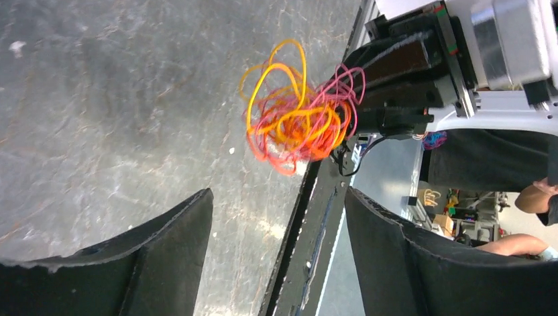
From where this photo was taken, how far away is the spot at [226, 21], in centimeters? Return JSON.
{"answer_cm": 33.5}
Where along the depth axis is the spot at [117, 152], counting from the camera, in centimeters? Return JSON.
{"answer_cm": 24.7}
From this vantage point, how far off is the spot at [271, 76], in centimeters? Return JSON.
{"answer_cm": 39.9}
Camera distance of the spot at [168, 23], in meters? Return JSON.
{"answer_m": 0.280}
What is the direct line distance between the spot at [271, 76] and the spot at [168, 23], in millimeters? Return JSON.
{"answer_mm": 155}
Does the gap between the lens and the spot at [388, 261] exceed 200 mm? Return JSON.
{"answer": false}
